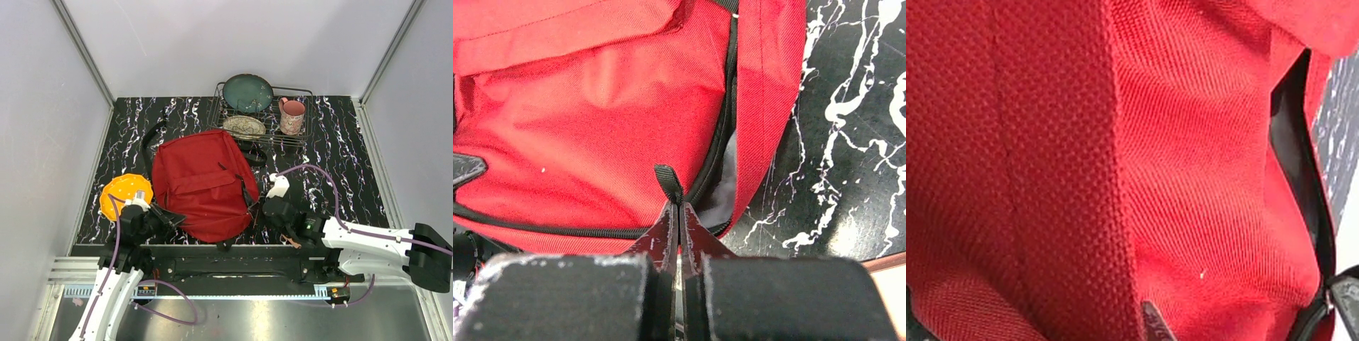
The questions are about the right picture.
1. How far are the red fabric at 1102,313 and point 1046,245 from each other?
15 mm
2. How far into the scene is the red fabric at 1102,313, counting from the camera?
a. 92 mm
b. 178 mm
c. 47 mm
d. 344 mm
a.
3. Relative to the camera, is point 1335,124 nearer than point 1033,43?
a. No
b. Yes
a.
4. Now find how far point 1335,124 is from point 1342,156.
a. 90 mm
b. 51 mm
a.
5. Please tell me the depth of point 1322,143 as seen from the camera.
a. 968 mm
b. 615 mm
b.
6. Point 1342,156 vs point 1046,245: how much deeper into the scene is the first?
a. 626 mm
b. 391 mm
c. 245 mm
a.
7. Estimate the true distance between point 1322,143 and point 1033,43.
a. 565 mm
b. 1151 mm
a.
